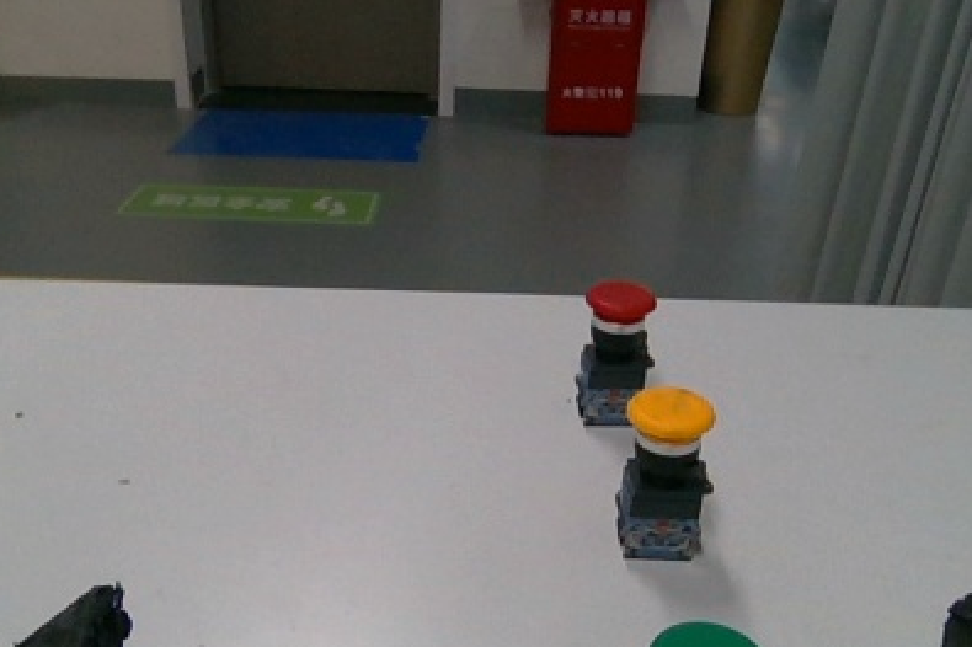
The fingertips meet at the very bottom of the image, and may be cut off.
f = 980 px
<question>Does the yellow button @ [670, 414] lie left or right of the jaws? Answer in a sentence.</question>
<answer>The side of the gripper that the yellow button @ [670, 414] is on is the right.</answer>
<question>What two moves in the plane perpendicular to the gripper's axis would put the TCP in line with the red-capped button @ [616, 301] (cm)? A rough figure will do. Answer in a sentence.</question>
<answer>The alignment correction needed for the red-capped button @ [616, 301] in the gripper's frame is 9 cm right and 15 cm down.</answer>
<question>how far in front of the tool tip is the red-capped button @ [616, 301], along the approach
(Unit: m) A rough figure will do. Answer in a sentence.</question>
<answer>Only counting the approach direction, the red-capped button @ [616, 301] is forward of the fingertip plane by 0.40 m.</answer>
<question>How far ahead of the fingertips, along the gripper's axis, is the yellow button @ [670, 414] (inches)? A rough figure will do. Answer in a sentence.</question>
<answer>The forward offset of the yellow button @ [670, 414] from the gripper's fingertips along the tool axis is 11 in.</answer>
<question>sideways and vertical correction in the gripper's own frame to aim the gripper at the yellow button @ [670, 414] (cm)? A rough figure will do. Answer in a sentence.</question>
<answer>Aligning the claw with the yellow button @ [670, 414] in gripper coordinates takes 9 cm right and 15 cm down.</answer>
